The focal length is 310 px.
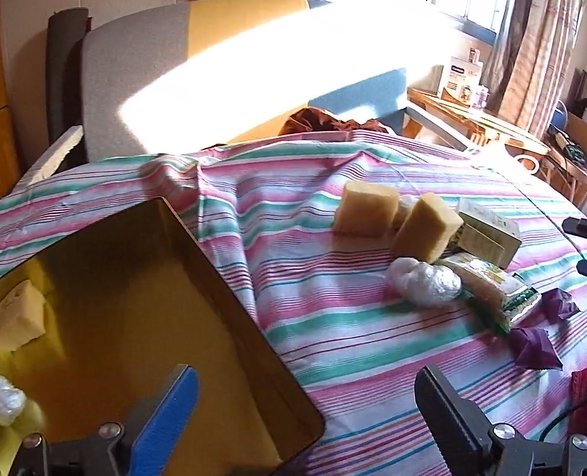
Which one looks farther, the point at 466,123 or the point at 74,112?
the point at 466,123

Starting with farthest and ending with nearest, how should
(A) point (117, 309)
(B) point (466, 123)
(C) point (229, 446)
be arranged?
(B) point (466, 123), (A) point (117, 309), (C) point (229, 446)

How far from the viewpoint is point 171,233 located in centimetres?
30.9

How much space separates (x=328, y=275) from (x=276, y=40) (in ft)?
2.856

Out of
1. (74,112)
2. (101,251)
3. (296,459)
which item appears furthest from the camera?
(74,112)

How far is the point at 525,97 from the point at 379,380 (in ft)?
5.776

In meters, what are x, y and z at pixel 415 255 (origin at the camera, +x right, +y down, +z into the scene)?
(0.129, 0.017, 0.307)

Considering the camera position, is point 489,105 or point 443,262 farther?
point 489,105

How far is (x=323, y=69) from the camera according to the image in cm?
90.1

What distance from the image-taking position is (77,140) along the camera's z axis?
2.533 ft

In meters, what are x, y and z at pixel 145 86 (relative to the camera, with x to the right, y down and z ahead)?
(-0.465, -0.499, 0.801)

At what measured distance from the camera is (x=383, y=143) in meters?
0.562

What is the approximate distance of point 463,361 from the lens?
227mm

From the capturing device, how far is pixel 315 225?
0.361 m

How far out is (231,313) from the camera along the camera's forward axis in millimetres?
230

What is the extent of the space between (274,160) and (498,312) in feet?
1.209

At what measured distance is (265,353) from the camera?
0.623ft

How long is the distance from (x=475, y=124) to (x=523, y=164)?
0.987ft

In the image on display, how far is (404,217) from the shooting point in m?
0.348

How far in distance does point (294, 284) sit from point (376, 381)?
0.386 ft

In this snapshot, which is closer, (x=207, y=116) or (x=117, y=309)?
(x=117, y=309)

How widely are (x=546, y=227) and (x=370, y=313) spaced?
0.478 meters

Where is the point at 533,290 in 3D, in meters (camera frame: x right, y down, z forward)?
(0.290, 0.052, 0.280)
